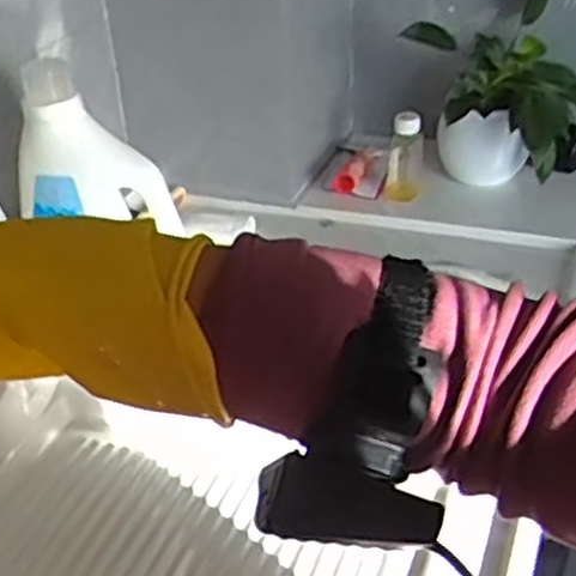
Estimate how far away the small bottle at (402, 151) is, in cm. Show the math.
Edge pixels: (412, 110), (399, 202)
True span ≈ 12.2 cm
Span in pixels = √((412 - 399)² + (202 - 110)²) = 93 px
Focal length ≈ 860 px
Distance = focal length × true span / span in pixels = 860 × 12.2 / 93 = 112.8 cm
